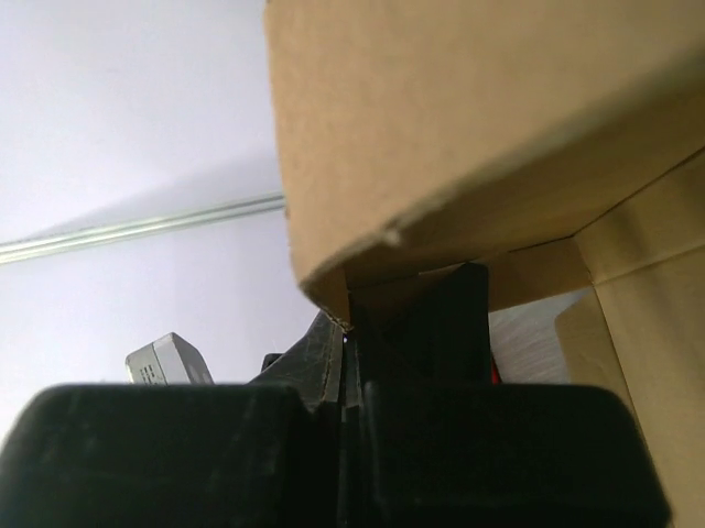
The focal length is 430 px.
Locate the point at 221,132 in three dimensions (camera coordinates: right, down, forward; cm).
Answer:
(-21.2, -21.0, 68.7)

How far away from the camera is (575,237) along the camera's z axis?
21.5cm

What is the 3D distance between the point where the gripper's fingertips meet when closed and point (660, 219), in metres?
0.129

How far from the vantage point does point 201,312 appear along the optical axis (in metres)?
0.855

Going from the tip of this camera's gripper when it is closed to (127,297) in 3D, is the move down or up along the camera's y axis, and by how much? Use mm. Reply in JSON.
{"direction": "down", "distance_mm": 51}

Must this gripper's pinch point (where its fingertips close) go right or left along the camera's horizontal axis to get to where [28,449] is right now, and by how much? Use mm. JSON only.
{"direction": "left", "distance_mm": 21}

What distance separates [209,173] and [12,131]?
286 mm

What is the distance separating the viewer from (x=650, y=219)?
0.172m

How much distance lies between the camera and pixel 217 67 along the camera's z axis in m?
0.566

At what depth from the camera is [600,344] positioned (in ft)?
0.708

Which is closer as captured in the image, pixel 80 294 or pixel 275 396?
pixel 275 396

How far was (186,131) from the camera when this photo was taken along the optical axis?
669mm

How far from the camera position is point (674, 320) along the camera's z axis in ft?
0.563

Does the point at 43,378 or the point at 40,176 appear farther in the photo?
the point at 43,378

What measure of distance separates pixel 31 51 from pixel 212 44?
202 mm

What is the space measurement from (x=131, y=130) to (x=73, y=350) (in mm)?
475

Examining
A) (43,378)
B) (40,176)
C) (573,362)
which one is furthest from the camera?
(43,378)

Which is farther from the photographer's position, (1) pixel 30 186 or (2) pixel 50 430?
(1) pixel 30 186

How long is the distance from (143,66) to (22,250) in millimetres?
572

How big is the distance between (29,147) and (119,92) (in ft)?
0.638

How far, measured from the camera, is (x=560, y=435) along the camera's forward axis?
3.2 centimetres

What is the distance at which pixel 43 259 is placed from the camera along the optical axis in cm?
89.8

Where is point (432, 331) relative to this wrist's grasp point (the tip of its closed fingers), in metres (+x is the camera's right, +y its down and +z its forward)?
(0.038, 0.013, 0.044)

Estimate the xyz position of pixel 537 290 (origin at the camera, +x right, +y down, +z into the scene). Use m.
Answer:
(0.092, 0.014, 0.217)

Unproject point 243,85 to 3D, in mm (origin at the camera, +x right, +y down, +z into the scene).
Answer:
(-155, -251, 603)

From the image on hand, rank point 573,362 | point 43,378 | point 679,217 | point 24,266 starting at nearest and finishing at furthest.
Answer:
point 679,217, point 573,362, point 43,378, point 24,266

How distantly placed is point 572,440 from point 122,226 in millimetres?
988
